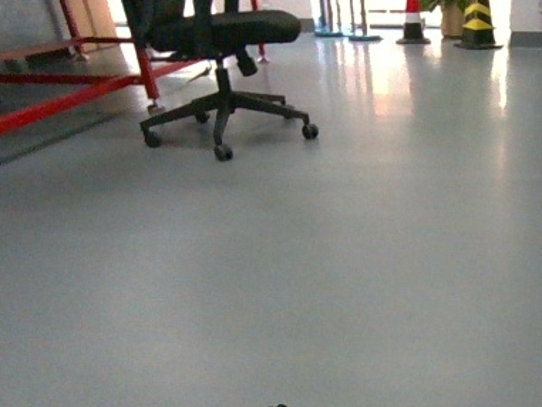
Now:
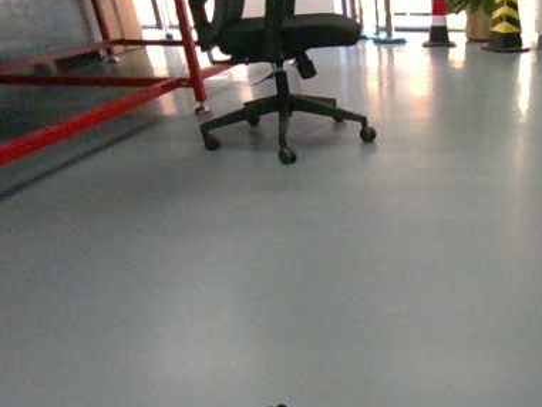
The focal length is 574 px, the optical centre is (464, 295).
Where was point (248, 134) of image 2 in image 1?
[197, 131]
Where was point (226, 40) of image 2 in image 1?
[158, 37]
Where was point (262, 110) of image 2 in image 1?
[206, 107]
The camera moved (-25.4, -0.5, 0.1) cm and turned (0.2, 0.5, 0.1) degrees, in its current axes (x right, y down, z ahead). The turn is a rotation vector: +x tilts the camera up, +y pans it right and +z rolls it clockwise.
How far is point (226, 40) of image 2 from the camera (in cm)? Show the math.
Match in image 1: (158, 37)
Lens distortion: small
With the camera's turn undone = (158, 37) rotated by (-0.2, -0.5, -0.1) degrees = (152, 39)
Disparity in x = 152 - 226 = -74 px
Pixels from centre = 152 - 464 = -312 px
Depth = (focal length * move right - pixels from centre * move ahead) / disparity = (574 * (-25.4) - (-312) * 0.1) / (-74) = (-14579.6 - (-31.2)) / (-74) = -14548.4 / (-74) = 196.6 cm
